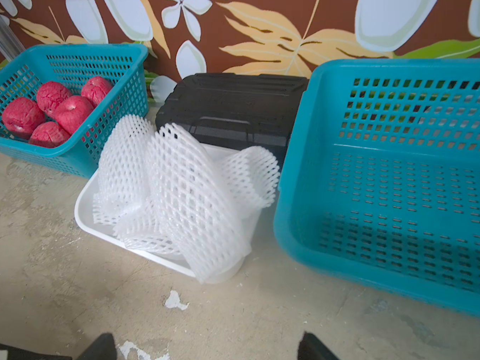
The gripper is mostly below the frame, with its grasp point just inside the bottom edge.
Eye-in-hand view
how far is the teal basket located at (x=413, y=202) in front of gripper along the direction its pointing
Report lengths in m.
Roughly 0.211 m.

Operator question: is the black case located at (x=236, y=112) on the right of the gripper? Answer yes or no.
yes

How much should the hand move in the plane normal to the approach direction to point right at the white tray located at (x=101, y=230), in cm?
To line the gripper up with the white tray located at (x=101, y=230) in its own frame, it should move 13.2 cm left and 6.6 cm down.

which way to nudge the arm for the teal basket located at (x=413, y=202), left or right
Easy: right.

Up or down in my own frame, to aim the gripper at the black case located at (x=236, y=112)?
For pointing at the black case located at (x=236, y=112), the required vertical shift in the end effector's frame is up.

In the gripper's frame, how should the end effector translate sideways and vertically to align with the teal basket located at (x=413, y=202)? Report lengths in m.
It's 0.257 m right and 0.036 m down in the gripper's frame.

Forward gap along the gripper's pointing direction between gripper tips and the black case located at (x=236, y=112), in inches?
Roughly 12.2 in ahead of the tips.

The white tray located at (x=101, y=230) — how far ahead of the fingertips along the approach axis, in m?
That'd be 0.194 m.

